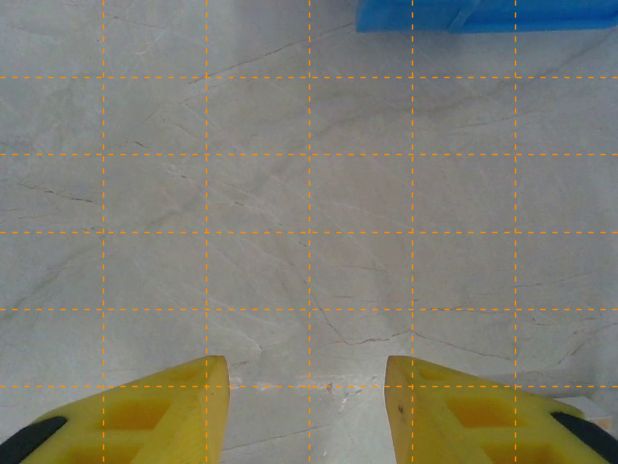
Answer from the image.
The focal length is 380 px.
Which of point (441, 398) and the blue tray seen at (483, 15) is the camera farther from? The blue tray seen at (483, 15).
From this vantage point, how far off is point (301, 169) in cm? 19.7 cm.
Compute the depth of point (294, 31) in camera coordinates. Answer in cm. 18.8 cm.
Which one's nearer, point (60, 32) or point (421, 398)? Point (421, 398).
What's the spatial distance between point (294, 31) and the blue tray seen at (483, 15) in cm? 8.7 cm.
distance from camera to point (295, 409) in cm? 21.4 cm.
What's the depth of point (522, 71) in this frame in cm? 19.1 cm.
